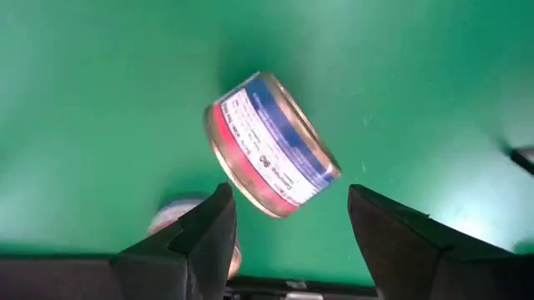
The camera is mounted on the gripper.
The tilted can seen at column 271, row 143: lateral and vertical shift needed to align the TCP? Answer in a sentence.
In the wrist camera view, aligning the jaws with the tilted can seen at column 271, row 143 takes a move of 10 mm left and 17 mm up.

